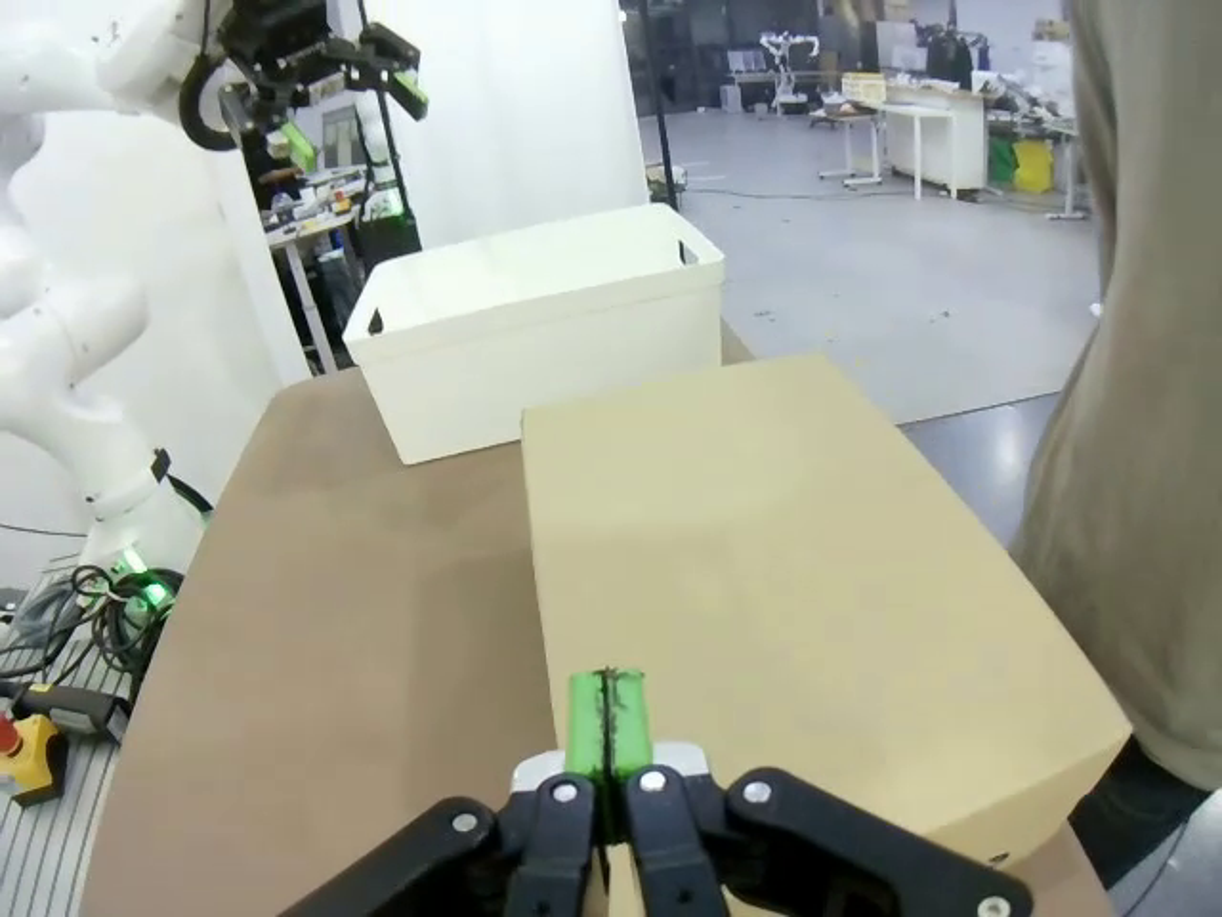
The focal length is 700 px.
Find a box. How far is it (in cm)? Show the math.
Pixel: (472, 333)
Edge pixels: (363, 370), (720, 287)
Size in the image = √((720 - 363)² + (370 - 287)²) = 367 px
True size ≈ 33.0 cm
Distance from the camera = focal length · true size / size in the image = 700 · 33.0 / 367 = 62.9 cm
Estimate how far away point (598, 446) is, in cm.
41.1
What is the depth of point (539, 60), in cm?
231.1
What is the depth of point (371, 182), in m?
2.60
